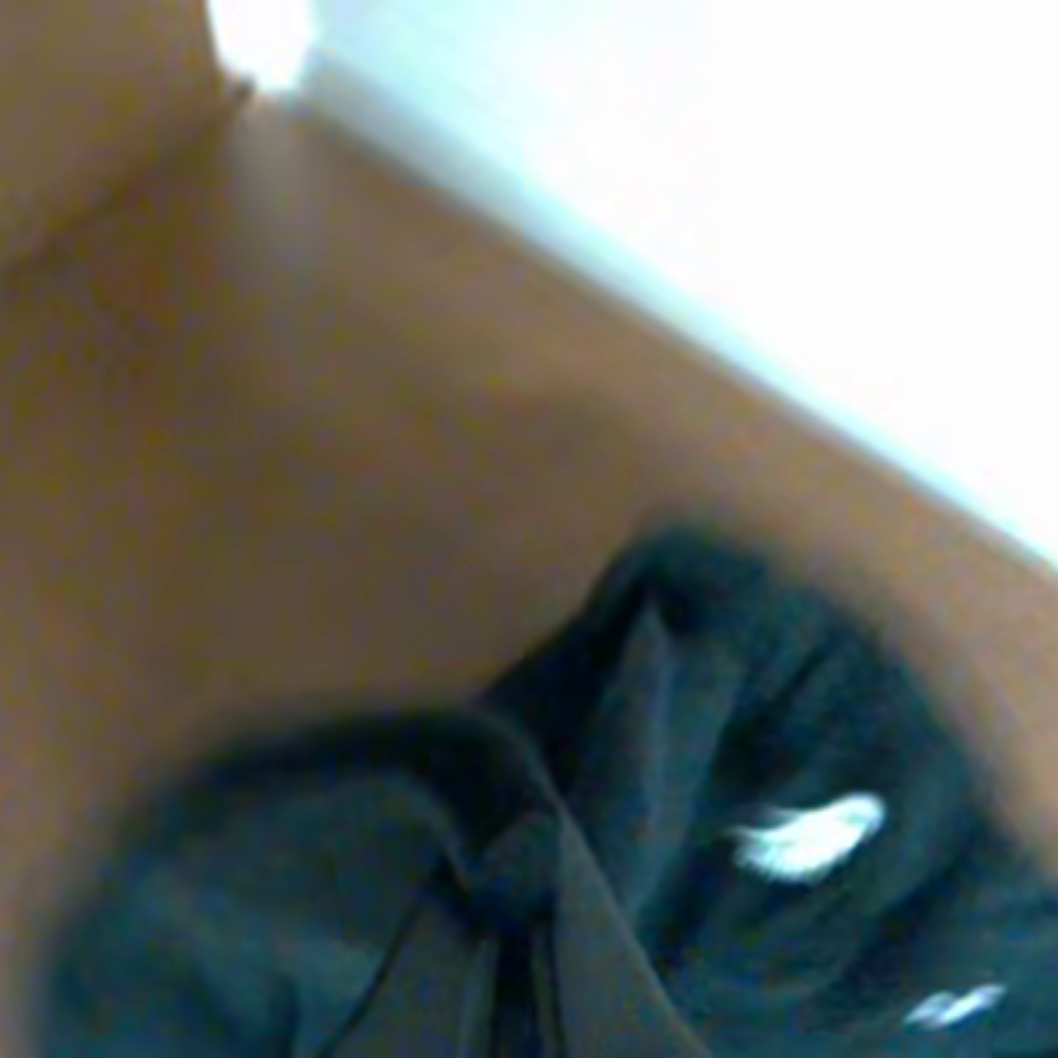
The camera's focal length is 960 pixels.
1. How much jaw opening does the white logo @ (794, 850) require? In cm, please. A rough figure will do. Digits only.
2
